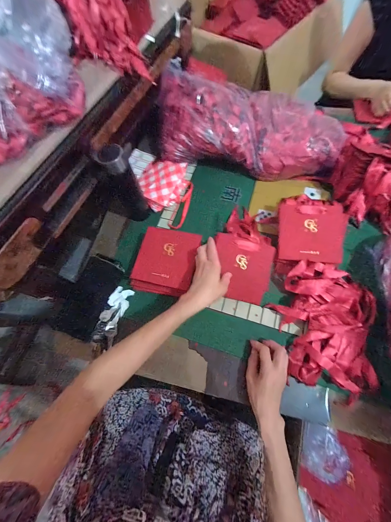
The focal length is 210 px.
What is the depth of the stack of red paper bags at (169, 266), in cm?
49.0
